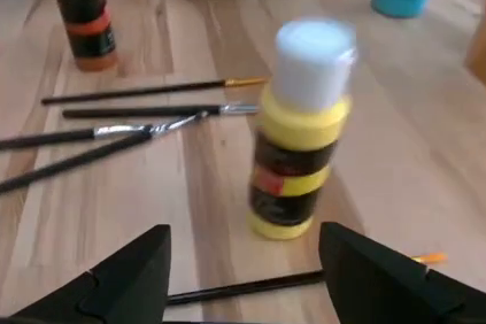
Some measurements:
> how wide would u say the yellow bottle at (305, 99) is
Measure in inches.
I'd say 1.2 in.
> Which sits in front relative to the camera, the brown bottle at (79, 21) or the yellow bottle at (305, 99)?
I'd say the yellow bottle.
